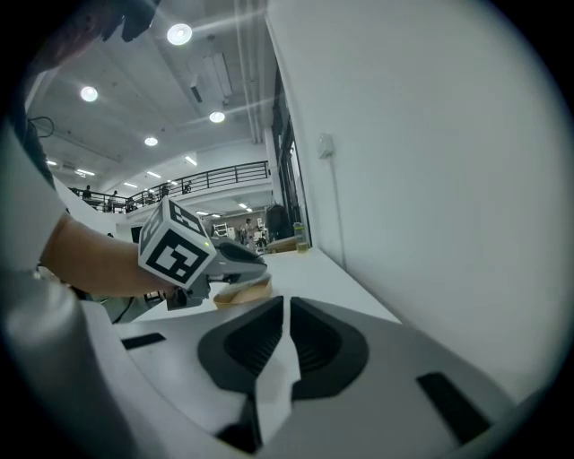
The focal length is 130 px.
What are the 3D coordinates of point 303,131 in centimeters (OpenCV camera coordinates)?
(8.8, -63.5, 77.9)

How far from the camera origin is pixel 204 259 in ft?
0.452

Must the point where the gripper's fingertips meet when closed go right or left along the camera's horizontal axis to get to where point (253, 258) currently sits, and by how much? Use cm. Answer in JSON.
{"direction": "left", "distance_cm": 6.3}

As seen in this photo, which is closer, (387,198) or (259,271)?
(259,271)

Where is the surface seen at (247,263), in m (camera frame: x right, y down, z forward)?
(-0.072, 0.060, 0.224)

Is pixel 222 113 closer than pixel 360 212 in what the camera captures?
No

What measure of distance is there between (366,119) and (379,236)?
32.6cm

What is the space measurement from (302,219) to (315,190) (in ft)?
5.790

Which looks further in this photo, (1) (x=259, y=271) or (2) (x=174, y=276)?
(1) (x=259, y=271)

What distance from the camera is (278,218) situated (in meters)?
3.408

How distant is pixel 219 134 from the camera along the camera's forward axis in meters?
4.528

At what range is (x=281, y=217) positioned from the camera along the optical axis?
11.232 feet

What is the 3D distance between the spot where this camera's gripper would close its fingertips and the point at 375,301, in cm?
26.6

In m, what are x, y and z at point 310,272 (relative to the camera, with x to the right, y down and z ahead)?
(0.078, 0.166, 0.496)

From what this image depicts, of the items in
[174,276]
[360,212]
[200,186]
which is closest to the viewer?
[174,276]

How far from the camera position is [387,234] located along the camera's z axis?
306mm

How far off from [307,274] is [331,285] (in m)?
0.123

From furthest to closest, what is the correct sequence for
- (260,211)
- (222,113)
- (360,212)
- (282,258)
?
(260,211), (222,113), (282,258), (360,212)

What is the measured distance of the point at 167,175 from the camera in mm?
4910

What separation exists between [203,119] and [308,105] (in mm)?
5546

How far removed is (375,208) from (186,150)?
743.5cm

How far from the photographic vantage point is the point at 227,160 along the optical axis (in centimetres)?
506.1

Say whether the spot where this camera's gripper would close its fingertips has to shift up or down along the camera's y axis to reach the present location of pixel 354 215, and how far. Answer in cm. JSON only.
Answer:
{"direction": "up", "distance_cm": 9.7}

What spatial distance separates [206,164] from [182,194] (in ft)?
5.388

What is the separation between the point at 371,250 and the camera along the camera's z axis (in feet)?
1.236

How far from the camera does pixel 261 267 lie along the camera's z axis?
0.775ft

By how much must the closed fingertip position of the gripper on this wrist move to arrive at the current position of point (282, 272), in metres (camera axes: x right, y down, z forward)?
(-0.026, 0.128, 0.427)
